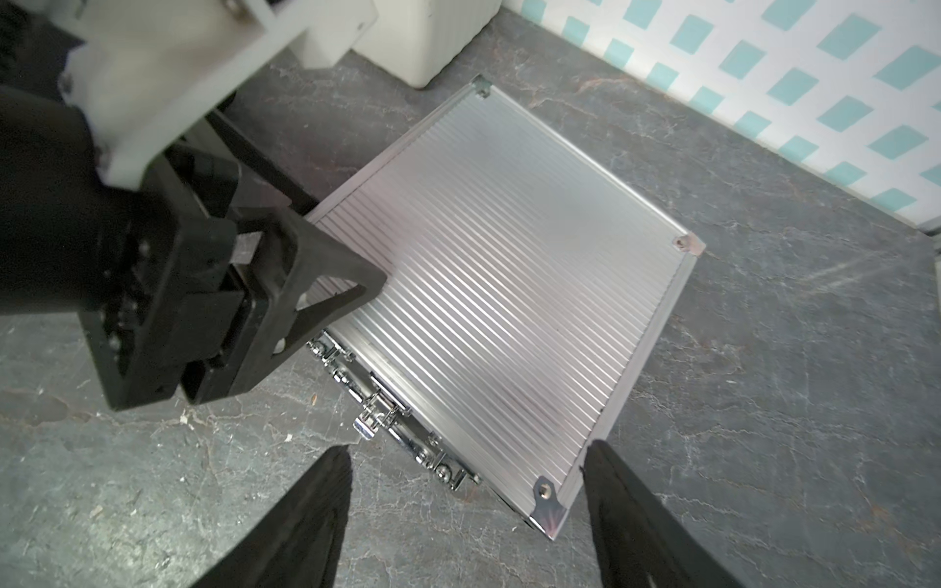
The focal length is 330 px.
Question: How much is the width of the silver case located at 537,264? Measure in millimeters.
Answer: Around 211 millimeters.

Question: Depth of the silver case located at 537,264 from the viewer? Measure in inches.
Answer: Around 8.4 inches.

